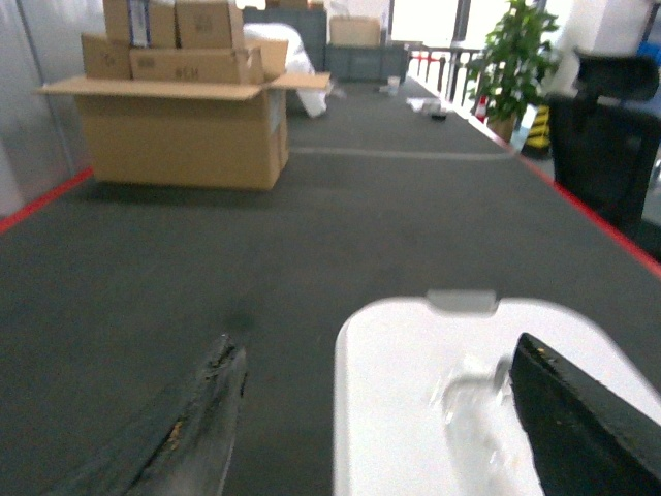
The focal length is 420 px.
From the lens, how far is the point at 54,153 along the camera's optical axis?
1033mm

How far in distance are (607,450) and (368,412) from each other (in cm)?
23.3

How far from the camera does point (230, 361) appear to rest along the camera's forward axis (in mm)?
91

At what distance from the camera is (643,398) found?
30.1 centimetres

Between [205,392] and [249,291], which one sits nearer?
[205,392]

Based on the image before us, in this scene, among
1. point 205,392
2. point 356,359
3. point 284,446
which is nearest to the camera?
point 205,392

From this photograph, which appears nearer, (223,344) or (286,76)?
(223,344)

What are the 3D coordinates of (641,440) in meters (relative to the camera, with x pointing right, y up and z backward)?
(0.049, -0.029, -0.067)

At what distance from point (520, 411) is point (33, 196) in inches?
46.42

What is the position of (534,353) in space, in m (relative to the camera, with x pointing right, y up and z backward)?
(0.042, -0.021, -0.091)

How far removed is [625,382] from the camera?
0.314 metres

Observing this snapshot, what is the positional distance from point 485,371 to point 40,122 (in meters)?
1.139

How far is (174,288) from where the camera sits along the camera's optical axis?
2.230 feet

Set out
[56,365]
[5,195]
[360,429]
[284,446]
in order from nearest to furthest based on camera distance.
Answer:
[360,429] < [284,446] < [56,365] < [5,195]

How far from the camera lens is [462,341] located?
13.68 inches

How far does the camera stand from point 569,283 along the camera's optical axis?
734mm

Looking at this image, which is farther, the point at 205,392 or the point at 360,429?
the point at 360,429

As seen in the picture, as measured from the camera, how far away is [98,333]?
583 millimetres

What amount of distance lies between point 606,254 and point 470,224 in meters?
0.270

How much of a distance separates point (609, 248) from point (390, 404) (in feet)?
2.518

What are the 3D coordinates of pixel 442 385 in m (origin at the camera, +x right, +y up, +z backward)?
(0.076, -0.094, -0.308)

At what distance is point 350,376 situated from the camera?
31.5 cm

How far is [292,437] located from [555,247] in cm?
66.7
